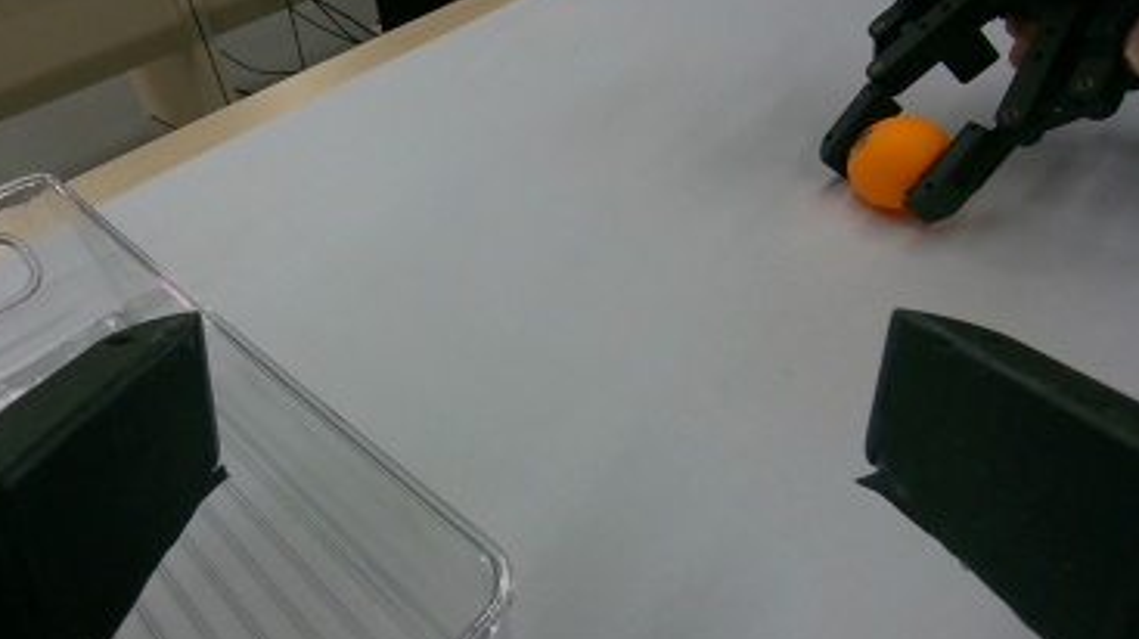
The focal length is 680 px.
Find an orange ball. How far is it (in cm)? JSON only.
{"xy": [901, 144], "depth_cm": 29.0}
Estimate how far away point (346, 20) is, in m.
1.509
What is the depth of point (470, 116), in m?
0.432
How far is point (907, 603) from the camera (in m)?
0.182
